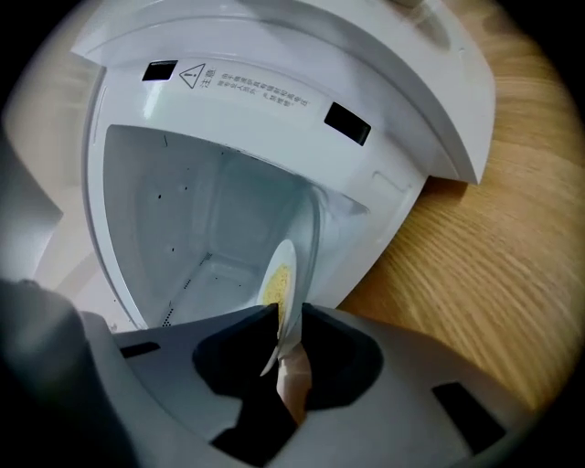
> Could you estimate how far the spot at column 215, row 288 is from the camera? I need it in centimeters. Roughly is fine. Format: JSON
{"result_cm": 30}
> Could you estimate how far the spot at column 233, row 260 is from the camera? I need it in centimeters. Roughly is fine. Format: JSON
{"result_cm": 38}
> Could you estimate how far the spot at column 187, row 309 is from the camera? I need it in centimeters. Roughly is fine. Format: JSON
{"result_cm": 21}
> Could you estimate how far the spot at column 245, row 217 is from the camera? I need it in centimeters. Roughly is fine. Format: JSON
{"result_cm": 32}
